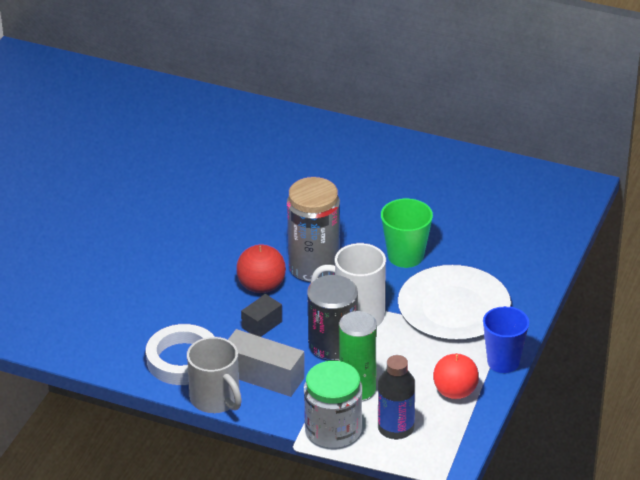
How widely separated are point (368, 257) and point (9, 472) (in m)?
1.311

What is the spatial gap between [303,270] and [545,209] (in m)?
0.431

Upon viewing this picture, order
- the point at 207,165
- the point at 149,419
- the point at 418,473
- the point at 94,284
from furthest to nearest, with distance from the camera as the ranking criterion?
the point at 149,419 > the point at 207,165 > the point at 94,284 > the point at 418,473

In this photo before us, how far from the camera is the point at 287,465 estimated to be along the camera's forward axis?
13.418ft

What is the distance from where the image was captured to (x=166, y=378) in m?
2.977

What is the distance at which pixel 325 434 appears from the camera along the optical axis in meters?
2.852

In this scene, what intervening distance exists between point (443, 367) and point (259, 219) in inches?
19.74

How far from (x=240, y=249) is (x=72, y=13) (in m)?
0.646

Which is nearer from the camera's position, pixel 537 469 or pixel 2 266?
pixel 2 266

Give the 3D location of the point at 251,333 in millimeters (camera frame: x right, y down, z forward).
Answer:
(-103, 141, 3062)

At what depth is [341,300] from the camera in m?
2.952

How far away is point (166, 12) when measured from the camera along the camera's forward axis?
3.516 m

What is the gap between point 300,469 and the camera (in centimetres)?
408.1

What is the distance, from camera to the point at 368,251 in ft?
10.024

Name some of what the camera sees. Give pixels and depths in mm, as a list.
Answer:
- block (268, 363): 2936 mm

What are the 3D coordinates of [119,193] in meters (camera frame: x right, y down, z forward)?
(-0.329, -0.076, 3.334)

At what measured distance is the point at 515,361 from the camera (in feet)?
9.773

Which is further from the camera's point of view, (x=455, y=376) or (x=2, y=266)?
(x=2, y=266)
